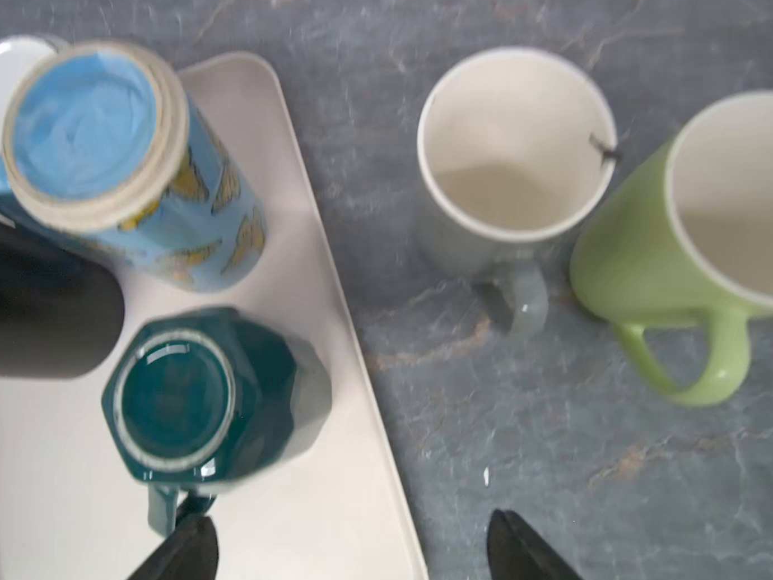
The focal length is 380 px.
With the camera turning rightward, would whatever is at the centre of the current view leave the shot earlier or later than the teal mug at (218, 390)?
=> Later.
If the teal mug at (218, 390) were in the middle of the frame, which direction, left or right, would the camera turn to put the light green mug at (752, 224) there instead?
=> Right.
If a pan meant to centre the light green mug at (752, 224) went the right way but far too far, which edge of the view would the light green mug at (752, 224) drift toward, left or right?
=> Left.
